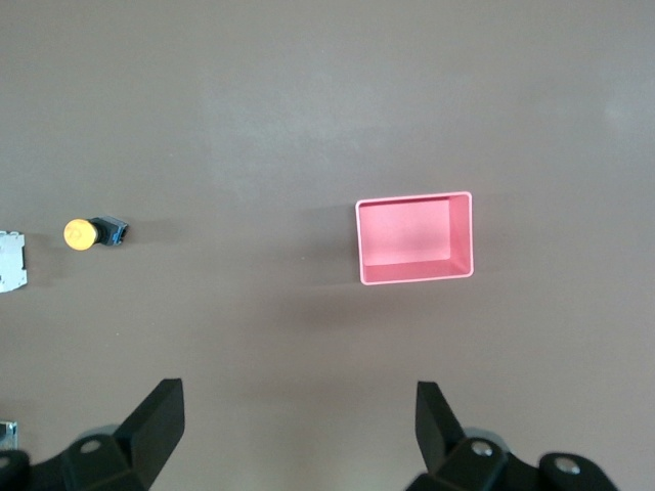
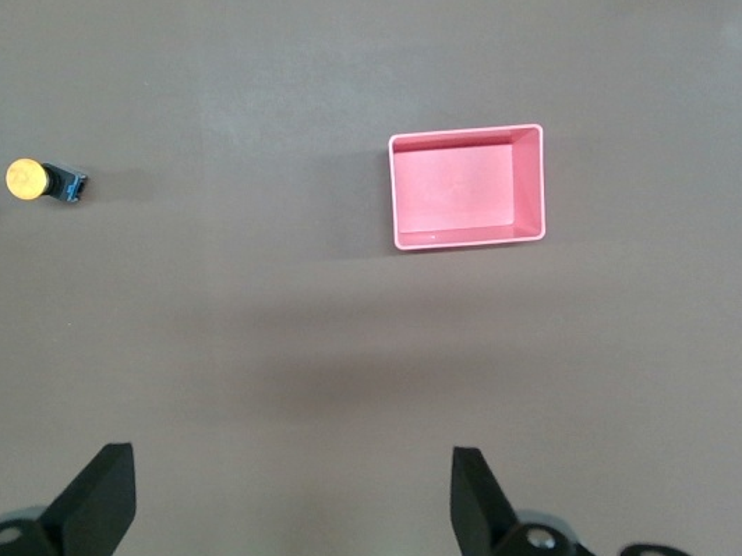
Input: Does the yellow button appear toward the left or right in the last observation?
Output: left
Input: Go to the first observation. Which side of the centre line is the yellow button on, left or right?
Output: left
